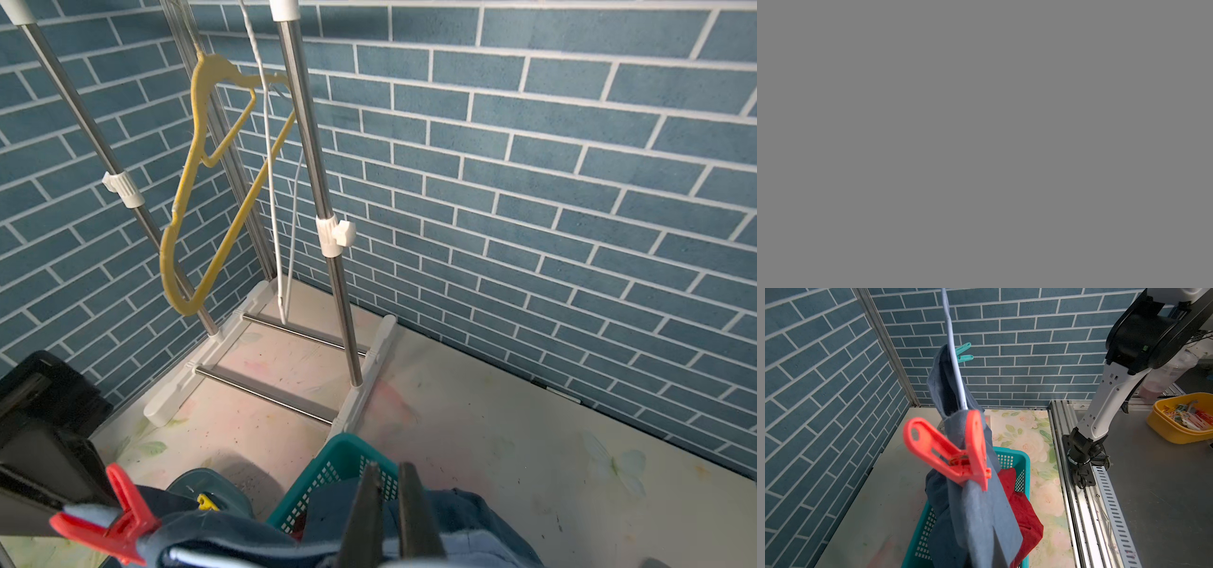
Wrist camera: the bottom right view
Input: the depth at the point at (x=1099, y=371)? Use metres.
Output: That's 0.65 metres.
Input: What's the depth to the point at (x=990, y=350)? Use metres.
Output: Close to 0.63 metres.
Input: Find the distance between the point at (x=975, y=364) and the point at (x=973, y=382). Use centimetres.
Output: The distance is about 8 centimetres.
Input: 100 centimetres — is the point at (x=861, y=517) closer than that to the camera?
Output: Yes
